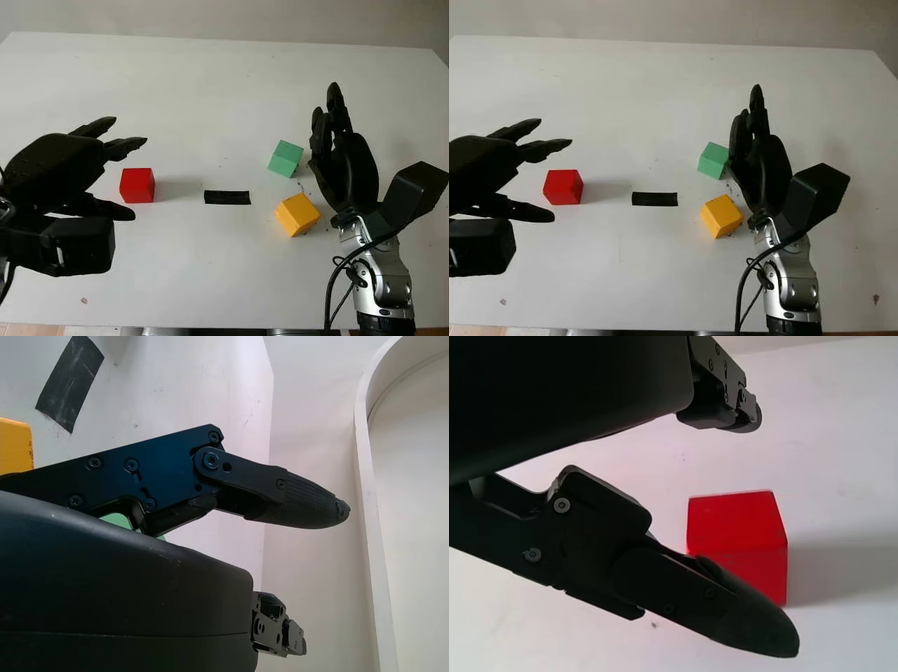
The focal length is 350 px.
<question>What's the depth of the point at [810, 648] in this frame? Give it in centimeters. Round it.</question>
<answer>18 centimetres</answer>
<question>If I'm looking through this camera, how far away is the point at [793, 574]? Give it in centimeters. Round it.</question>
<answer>21 centimetres</answer>
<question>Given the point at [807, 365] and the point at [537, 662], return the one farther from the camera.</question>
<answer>the point at [807, 365]</answer>
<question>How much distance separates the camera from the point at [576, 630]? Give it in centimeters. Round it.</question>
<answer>21 centimetres</answer>
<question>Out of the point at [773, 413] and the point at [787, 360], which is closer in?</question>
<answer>the point at [773, 413]</answer>
